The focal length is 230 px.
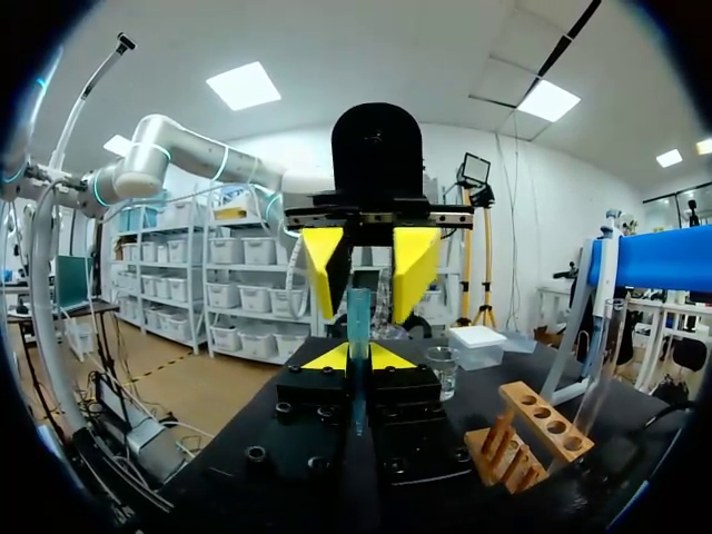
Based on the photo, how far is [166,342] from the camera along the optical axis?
1.96 metres

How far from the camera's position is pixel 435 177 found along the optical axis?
7.600 ft

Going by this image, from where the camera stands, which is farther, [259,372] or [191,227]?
[191,227]

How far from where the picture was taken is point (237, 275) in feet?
7.64

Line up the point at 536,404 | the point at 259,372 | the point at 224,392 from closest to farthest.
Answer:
the point at 536,404 < the point at 224,392 < the point at 259,372

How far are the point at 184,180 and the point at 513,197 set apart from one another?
4.35m

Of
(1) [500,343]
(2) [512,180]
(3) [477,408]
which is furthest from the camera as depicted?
(2) [512,180]

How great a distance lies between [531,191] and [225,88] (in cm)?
354.1

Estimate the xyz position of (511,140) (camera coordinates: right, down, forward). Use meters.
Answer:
(1.932, -1.528, 2.271)

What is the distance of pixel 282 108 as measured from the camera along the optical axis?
2071 mm

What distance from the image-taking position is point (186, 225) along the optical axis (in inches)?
76.98

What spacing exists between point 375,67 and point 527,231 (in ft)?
7.75

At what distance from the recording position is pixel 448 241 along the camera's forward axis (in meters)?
1.85

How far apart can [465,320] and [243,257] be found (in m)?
1.99

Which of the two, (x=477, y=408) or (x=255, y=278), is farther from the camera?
(x=255, y=278)

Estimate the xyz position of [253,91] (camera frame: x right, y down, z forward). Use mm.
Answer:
(-1033, -1616, 1654)

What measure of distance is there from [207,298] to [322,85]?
2326 millimetres

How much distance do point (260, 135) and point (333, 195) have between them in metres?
3.05

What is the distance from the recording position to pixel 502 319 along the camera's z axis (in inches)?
86.22

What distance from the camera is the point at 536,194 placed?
2230 millimetres

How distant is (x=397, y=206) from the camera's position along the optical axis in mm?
155

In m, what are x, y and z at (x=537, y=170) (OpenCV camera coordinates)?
(2.298, -1.154, 2.238)

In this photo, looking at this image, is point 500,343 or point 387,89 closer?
point 500,343
